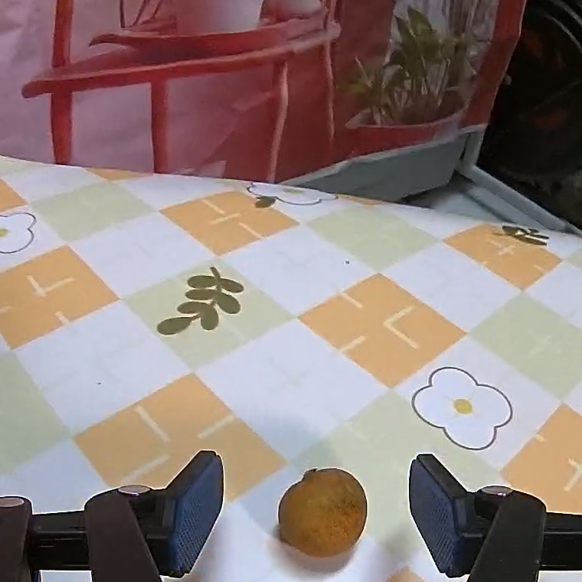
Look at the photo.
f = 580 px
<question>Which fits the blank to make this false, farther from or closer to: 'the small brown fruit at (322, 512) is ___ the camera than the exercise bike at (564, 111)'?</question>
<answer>Farther from.</answer>
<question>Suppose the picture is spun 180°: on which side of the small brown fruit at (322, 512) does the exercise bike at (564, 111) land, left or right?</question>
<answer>Left.</answer>
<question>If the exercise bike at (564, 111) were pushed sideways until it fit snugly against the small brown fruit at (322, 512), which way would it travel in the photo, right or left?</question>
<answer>Left.</answer>
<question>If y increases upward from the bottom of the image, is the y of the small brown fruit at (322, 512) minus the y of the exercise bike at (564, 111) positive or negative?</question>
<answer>Negative.</answer>
